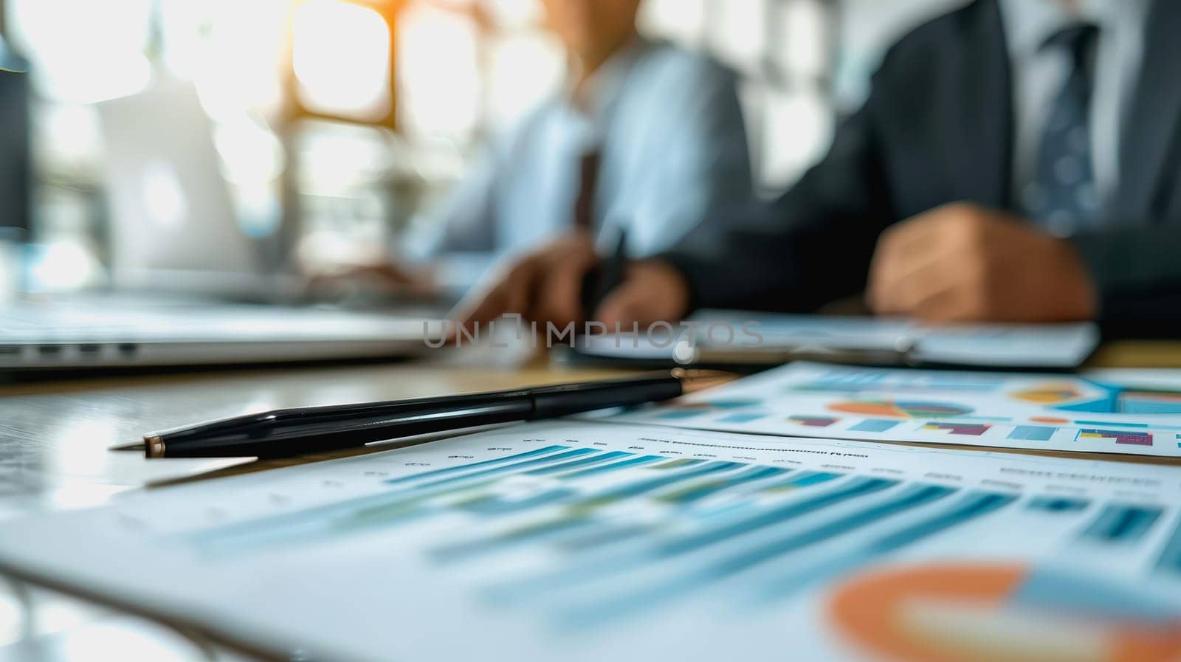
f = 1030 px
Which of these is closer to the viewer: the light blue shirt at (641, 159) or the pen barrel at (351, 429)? The pen barrel
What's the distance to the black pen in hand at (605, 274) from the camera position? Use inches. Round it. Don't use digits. Twenty-three inches
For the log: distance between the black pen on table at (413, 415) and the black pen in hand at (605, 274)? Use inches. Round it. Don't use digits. Fourteen inches
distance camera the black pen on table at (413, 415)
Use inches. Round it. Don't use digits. Nine inches
